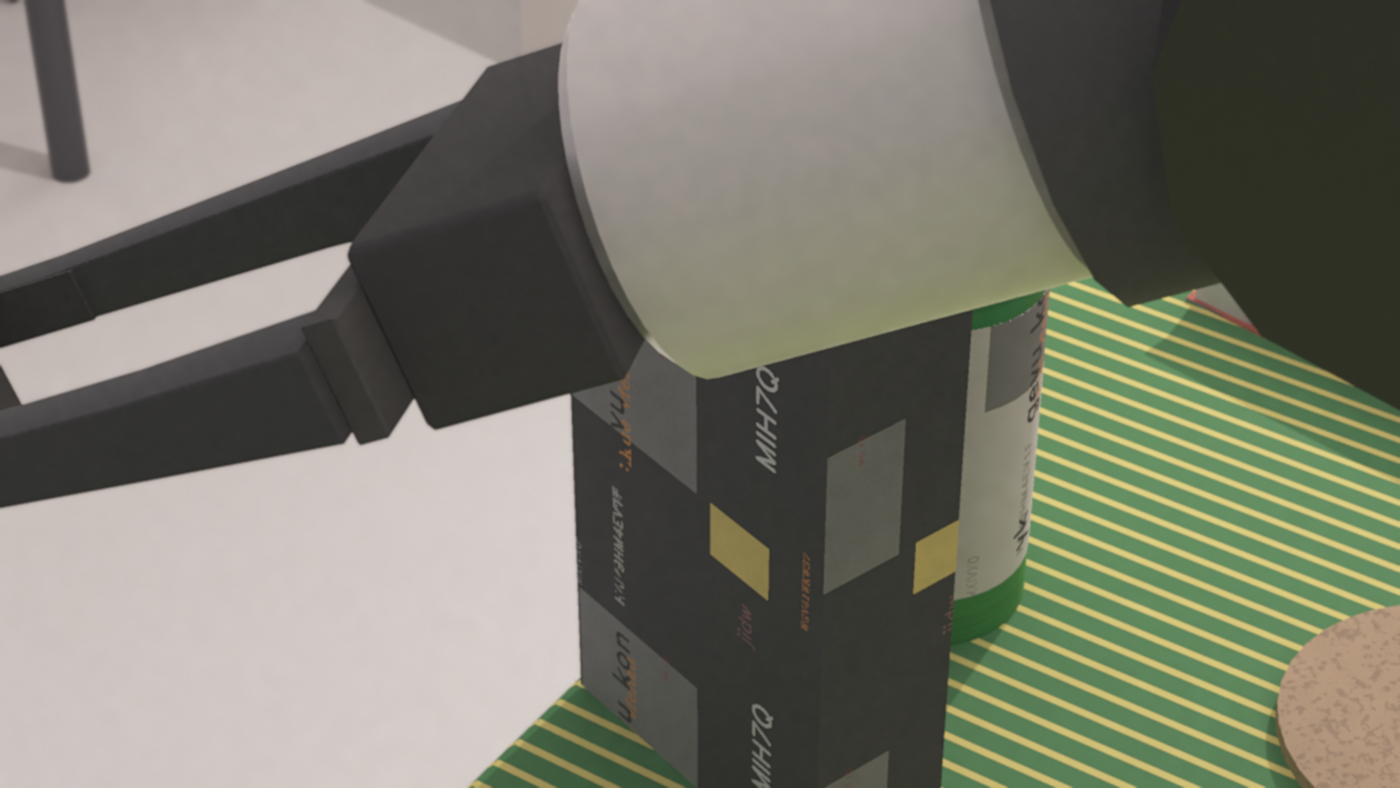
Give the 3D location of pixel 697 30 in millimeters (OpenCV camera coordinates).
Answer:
(0, -53, 430)

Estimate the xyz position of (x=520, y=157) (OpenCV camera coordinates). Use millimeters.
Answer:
(-27, -36, 446)

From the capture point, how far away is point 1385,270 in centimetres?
39.1

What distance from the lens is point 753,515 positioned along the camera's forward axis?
60.9 centimetres

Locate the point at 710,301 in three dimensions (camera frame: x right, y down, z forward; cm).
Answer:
(0.2, -1.4, 43.7)

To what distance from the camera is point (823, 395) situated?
1.870 ft

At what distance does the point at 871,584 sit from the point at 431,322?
7.51 inches

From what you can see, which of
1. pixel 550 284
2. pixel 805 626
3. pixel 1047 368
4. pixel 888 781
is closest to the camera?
pixel 550 284

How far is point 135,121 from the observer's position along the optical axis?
2.163m

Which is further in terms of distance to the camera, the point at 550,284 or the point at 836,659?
the point at 836,659

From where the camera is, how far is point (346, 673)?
5.532ft

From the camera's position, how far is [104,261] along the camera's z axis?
21.00 inches

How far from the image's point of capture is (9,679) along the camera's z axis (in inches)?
66.24

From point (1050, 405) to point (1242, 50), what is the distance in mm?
423

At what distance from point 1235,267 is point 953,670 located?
327mm

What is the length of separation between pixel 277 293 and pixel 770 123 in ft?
5.226

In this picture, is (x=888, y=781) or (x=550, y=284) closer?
(x=550, y=284)

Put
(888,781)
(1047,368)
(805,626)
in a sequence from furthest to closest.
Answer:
1. (1047,368)
2. (888,781)
3. (805,626)

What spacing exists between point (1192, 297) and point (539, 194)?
1.436ft

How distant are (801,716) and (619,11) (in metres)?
0.226

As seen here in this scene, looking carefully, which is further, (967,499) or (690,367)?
(967,499)

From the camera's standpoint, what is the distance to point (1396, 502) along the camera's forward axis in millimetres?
762

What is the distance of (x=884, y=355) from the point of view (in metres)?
0.573
